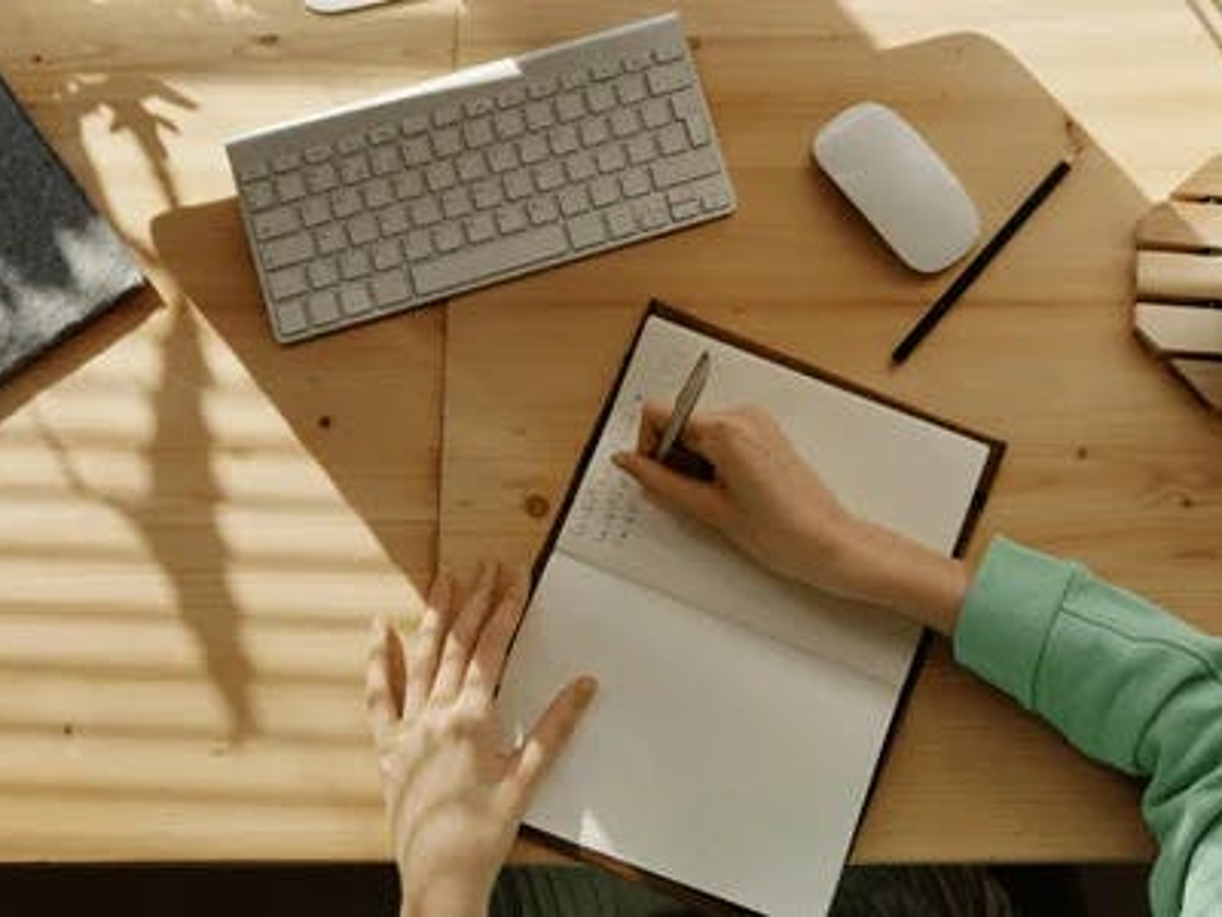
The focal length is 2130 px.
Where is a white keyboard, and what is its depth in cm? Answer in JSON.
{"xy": [478, 178], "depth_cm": 125.8}
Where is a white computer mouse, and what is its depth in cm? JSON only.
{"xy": [899, 184], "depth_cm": 125.9}
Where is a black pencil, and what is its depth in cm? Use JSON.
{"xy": [979, 261], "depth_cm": 126.1}
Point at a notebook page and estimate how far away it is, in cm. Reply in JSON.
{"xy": [841, 456], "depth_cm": 122.8}
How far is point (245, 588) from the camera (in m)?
1.206
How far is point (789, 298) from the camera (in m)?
1.255
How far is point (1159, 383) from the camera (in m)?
1.247
